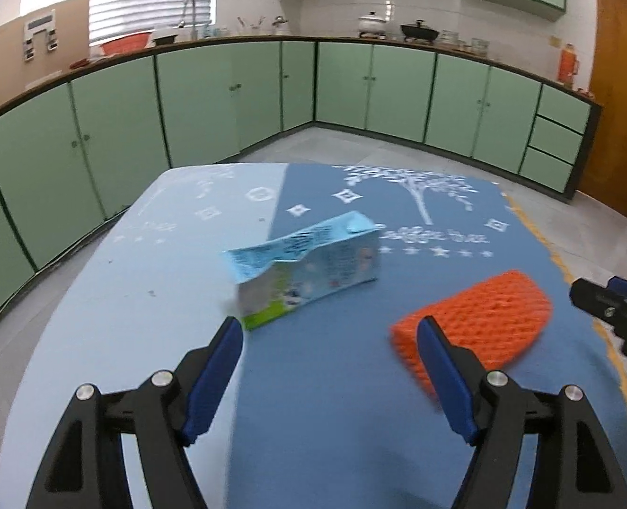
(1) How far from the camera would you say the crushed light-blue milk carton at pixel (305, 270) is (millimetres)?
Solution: 202 millimetres
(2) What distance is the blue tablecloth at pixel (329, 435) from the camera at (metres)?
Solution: 0.139 metres
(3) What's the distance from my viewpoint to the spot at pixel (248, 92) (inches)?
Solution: 59.7 inches
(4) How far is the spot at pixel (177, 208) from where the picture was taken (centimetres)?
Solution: 31.3 centimetres
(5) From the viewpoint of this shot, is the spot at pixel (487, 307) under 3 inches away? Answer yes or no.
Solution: No
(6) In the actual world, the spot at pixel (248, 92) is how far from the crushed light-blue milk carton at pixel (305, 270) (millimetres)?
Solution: 1681 millimetres
